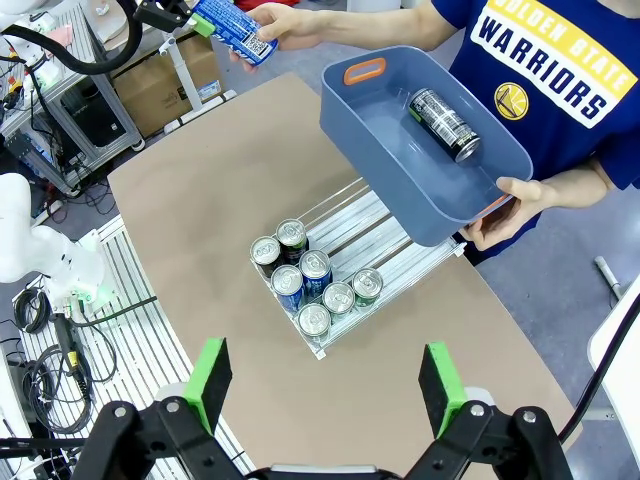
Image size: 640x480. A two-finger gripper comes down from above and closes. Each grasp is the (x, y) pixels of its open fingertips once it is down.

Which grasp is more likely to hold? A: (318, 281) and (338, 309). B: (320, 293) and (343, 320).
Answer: B

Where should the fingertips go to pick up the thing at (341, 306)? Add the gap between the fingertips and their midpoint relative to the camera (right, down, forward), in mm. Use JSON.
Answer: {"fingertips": [[341, 275], [349, 325]], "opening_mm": 86, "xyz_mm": [44, 86, 595]}

